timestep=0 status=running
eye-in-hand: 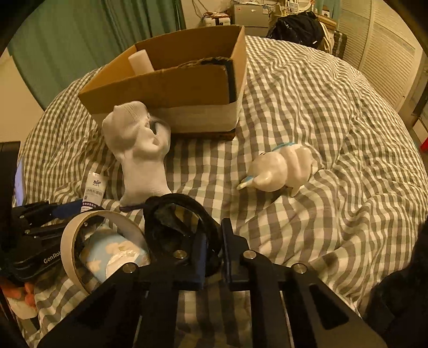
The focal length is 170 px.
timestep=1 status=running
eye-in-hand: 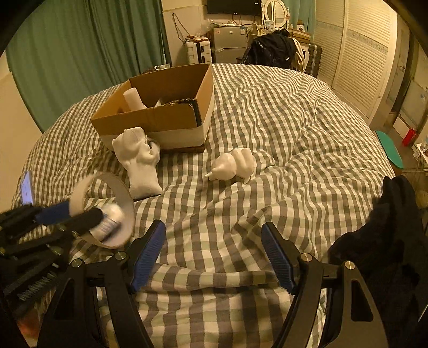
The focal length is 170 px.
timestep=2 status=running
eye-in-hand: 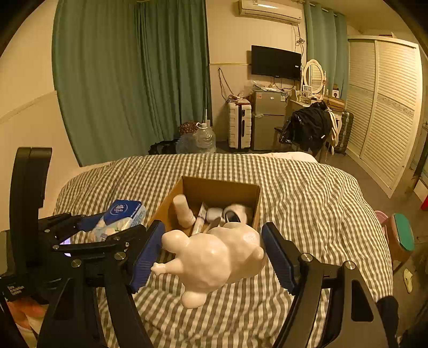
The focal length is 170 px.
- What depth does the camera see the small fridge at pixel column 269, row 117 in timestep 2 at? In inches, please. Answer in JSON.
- {"result_in": 73.7}
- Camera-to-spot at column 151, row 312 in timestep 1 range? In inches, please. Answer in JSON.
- {"result_in": 3.6}
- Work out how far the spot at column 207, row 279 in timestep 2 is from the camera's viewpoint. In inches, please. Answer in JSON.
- {"result_in": 3.2}
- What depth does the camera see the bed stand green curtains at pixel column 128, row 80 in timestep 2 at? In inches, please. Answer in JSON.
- {"result_in": 57.5}
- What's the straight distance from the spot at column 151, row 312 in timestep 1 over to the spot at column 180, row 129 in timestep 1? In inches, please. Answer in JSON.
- {"result_in": 9.5}
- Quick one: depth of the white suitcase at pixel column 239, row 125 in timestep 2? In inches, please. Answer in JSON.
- {"result_in": 75.2}
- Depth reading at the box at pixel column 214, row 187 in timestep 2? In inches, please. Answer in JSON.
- {"result_in": 17.3}
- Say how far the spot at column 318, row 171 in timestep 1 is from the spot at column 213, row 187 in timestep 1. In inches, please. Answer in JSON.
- {"result_in": 8.0}
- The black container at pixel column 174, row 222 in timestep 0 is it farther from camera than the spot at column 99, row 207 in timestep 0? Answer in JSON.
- {"result": false}
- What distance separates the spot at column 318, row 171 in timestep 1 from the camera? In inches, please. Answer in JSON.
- {"result_in": 10.6}
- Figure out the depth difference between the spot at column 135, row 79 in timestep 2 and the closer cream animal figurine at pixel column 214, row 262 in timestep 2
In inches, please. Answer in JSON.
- {"result_in": 61.4}
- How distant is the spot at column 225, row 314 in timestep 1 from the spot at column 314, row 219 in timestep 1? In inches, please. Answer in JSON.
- {"result_in": 6.0}
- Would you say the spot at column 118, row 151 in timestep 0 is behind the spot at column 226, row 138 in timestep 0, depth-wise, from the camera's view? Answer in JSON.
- {"result": false}
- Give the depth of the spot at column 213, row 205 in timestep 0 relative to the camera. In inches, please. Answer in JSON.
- {"result_in": 6.4}
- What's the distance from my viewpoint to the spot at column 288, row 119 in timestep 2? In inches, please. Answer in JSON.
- {"result_in": 51.5}
